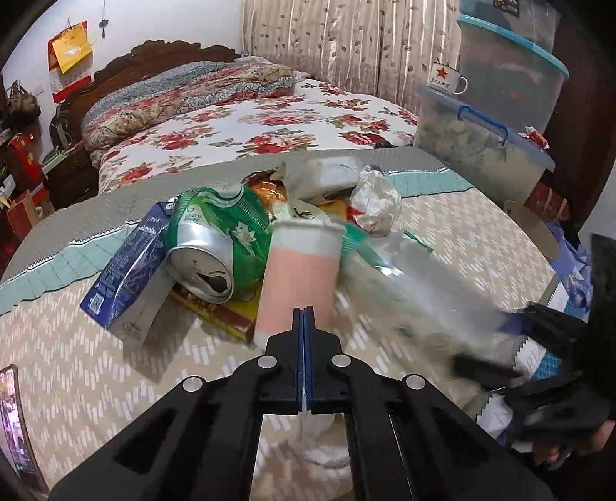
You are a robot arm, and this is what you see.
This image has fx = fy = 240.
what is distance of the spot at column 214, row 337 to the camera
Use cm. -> 18.1 cm
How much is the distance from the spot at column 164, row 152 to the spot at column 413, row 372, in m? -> 0.852 m
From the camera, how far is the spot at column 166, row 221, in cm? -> 15.9 cm
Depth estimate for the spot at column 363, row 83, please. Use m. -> 1.173 m
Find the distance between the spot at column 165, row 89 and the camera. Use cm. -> 114.9 cm
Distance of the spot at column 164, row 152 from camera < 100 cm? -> Yes
